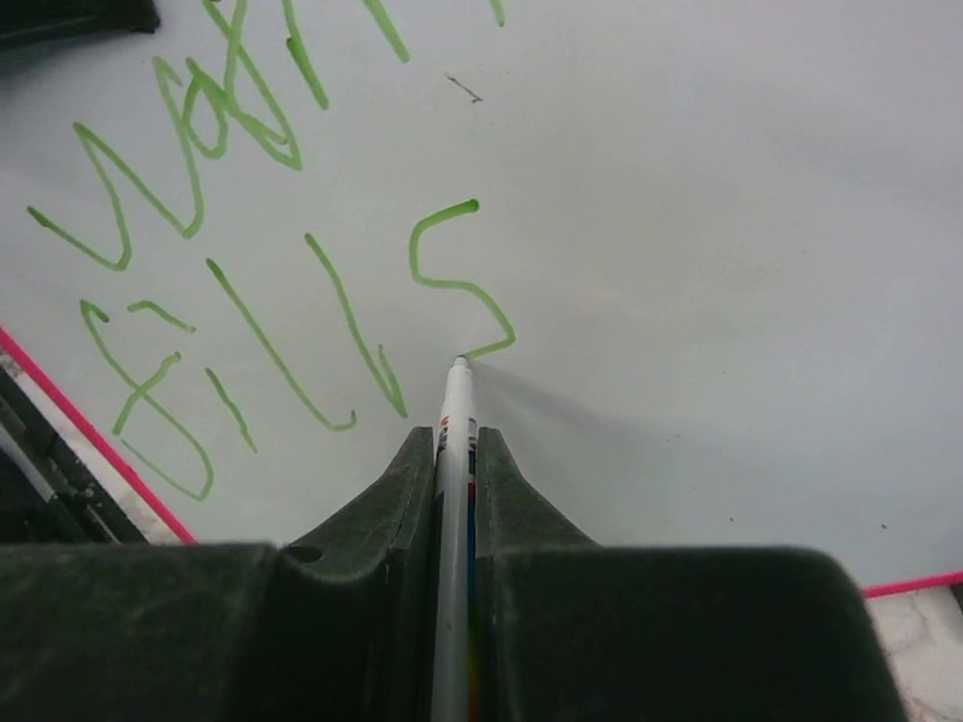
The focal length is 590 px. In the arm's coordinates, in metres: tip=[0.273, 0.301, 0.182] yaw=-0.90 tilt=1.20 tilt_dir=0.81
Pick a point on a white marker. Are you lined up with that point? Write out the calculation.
White marker: at (449, 677)
Spot straight below the gripper: (461, 442)
Gap right in the image ≈ 0.020 m (as if seen from straight overhead; perspective puts the point's pixel left of the landing spot)
Gap up in the image ≈ -0.043 m
Image right, in the arm's axes = (cos(yaw), sin(yaw)) = (cos(-0.90), sin(-0.90)) = (0.622, -0.783)
Image up, in the arm's axes = (-sin(yaw), cos(yaw)) = (0.783, 0.622)
Move = gap right * image right + gap up * image up = 0.020 * (0.622, -0.783) + (-0.043) * (0.783, 0.622) = (-0.021, -0.042) m
Target = tip + move = (0.273, 0.301) + (-0.021, -0.042) = (0.252, 0.259) m
Length of the move = sqrt((-0.021)^2 + (-0.042)^2) = 0.047 m
Lined up (within 0.02 m)? 0.047 >= 0.02, so no
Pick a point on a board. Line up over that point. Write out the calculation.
Board: at (677, 217)
Spot straight below the gripper: (461, 442)
Gap right in the image ≈ 0.058 m
Gap up in the image ≈ 0.059 m
Image right, in the arm's axes = (cos(yaw), sin(yaw)) = (cos(-0.90), sin(-0.90)) = (0.622, -0.783)
Image up, in the arm's axes = (-sin(yaw), cos(yaw)) = (0.783, 0.622)
Move = gap right * image right + gap up * image up = 0.058 * (0.622, -0.783) + 0.059 * (0.783, 0.622) = (0.082, -0.009) m
Target = tip + move = (0.273, 0.301) + (0.082, -0.009) = (0.355, 0.292) m
Length of the move = sqrt(0.082^2 + (-0.009)^2) = 0.082 m
Already lined up (within 0.02 m)? 0.082 >= 0.02, so no
